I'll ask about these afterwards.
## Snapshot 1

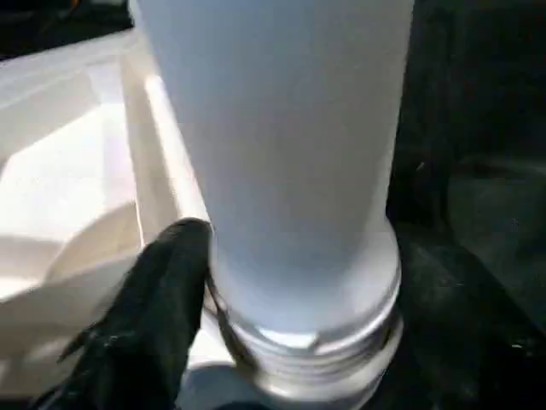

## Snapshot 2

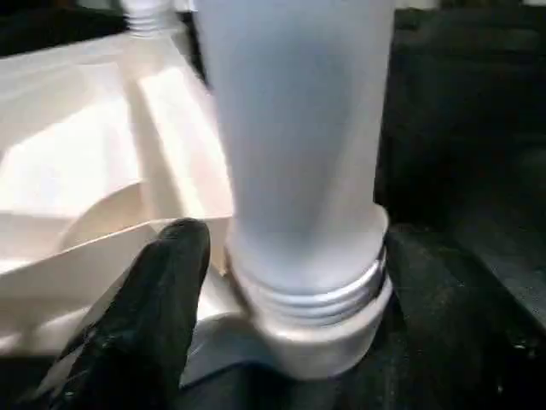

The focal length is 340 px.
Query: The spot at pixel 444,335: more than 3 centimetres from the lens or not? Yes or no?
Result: yes
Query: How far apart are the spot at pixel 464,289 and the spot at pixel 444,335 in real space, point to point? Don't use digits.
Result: one centimetre
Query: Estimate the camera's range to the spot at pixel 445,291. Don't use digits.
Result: six centimetres
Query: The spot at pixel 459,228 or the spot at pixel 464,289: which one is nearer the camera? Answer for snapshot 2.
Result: the spot at pixel 464,289
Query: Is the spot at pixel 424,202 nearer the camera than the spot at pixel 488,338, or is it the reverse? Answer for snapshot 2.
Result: the spot at pixel 488,338
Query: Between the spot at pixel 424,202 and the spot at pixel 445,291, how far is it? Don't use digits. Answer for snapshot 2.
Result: fifteen centimetres
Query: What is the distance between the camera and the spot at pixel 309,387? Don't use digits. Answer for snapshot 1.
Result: eight centimetres
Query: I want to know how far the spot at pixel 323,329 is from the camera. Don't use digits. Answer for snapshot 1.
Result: eight centimetres
